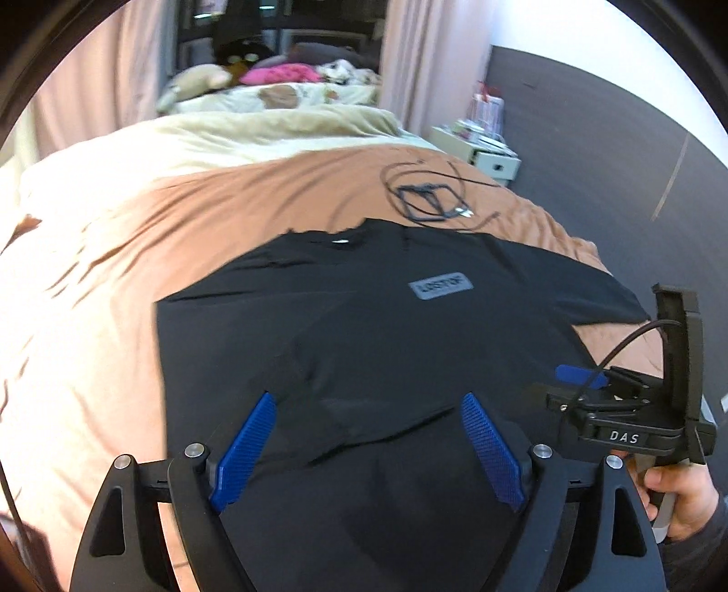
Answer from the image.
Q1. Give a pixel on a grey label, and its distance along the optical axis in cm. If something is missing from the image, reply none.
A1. (440, 289), 40.3 centimetres

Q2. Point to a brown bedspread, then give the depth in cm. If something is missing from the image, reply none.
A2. (182, 228), 42.3 centimetres

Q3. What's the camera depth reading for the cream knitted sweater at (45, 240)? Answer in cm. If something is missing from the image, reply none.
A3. none

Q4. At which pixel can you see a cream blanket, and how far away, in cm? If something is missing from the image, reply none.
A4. (228, 137), 67.9 centimetres

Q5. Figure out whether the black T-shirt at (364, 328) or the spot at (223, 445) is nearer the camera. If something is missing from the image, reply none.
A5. The spot at (223, 445).

